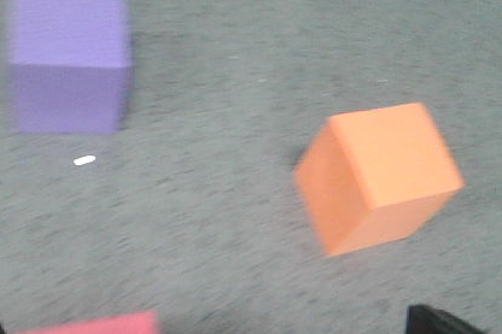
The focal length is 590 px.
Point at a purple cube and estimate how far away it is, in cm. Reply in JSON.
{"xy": [68, 58], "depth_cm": 31.1}
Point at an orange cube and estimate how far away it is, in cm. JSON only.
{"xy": [377, 173], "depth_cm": 31.9}
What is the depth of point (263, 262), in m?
0.34
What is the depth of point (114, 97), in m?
0.34
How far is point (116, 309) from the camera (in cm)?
31.2
